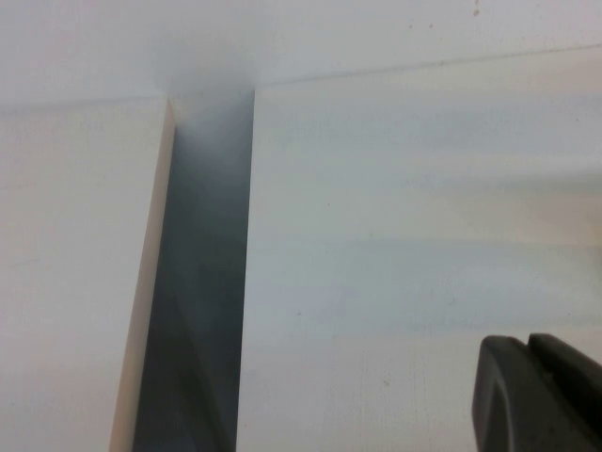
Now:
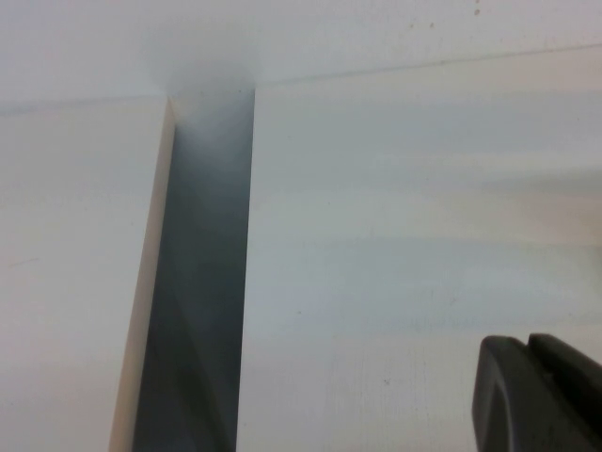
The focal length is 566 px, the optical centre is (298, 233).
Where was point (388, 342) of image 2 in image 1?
[387, 343]
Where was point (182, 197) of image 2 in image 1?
[182, 199]
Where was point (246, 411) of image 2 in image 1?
[246, 413]
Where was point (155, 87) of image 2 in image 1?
[155, 89]
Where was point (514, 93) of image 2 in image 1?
[514, 94]
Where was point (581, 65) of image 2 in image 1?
[581, 65]
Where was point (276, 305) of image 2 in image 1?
[275, 307]
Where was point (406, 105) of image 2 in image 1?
[406, 106]
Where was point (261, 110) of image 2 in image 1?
[260, 112]
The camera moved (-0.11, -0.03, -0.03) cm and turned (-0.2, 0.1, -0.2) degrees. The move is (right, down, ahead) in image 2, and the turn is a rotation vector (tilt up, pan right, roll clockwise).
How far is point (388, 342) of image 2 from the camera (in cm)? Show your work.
Same point in image 1: (387, 343)
Lens distortion: small
With the camera's turn undone = (387, 343) rotated by (0.2, -0.1, 0.2) degrees = (386, 341)
Parallax in x = 386 - 388 = -2 px, too small to triangulate
Depth ~ 32.1 cm
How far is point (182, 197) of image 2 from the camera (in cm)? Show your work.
Same point in image 1: (182, 199)
Lens distortion: small
With the camera's turn undone = (182, 199) rotated by (0.2, -0.1, 0.2) degrees = (181, 197)
Parallax in x = 181 - 182 = -1 px, too small to triangulate
Depth ~ 71.9 cm
